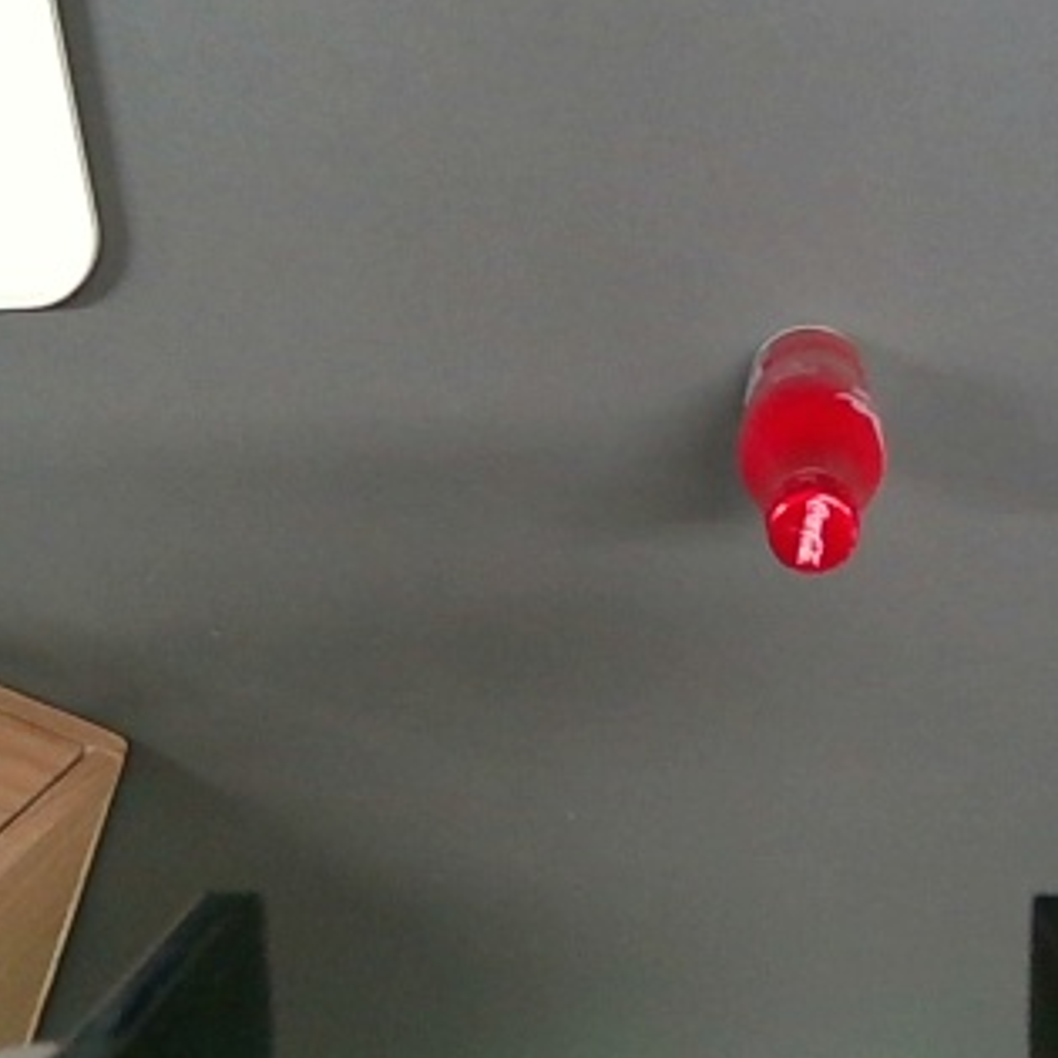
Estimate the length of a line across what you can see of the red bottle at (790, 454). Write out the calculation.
Actual size ≈ 5.0 cm
Endpoints: (740, 467), (880, 432)
Size in the image = √((880 - 740)² + (467 - 432)²) = 144 px
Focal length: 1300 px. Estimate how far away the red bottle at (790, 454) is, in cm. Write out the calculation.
Depth = focal length · actual size / size in the image = 1300 · 5.0 / 144 = 45.1 cm
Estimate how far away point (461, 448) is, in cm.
58.1
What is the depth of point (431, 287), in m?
0.560
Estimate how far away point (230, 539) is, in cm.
60.1
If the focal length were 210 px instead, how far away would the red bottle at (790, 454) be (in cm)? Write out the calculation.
Depth = focal length · actual size / size in the image = 210 · 5.0 / 144 = 7.3 cm
